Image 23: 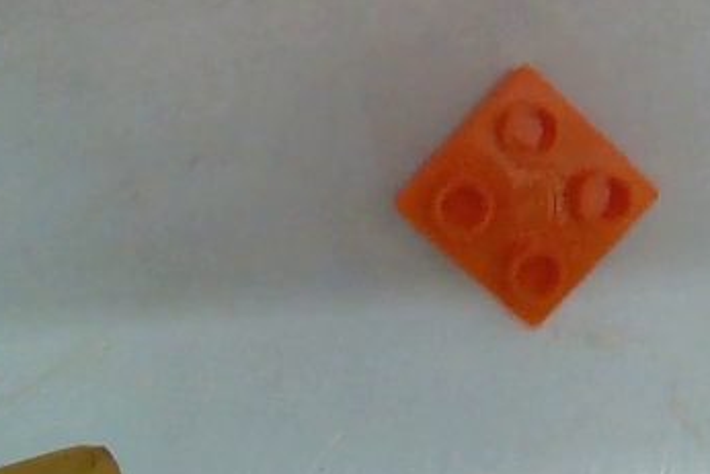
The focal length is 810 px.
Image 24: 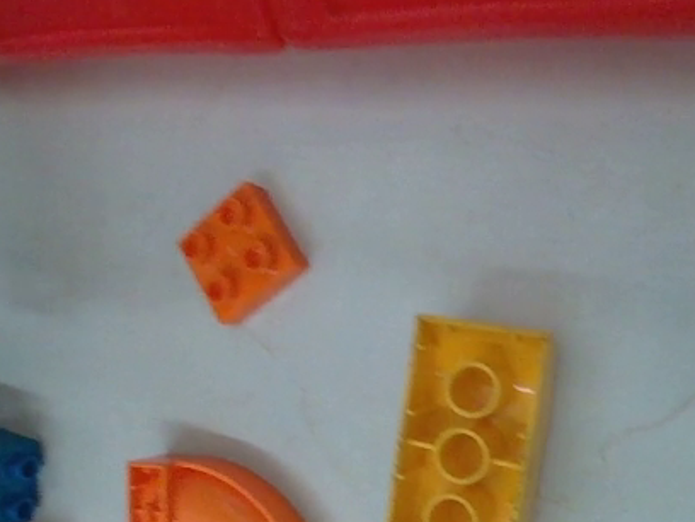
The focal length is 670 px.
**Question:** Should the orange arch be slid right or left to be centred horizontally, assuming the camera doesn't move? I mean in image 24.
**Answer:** right

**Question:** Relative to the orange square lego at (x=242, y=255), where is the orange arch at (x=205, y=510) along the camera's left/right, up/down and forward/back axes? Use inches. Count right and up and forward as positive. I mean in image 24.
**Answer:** -0.5, -3.0, 0.2

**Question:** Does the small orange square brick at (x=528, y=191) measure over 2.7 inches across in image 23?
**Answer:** no

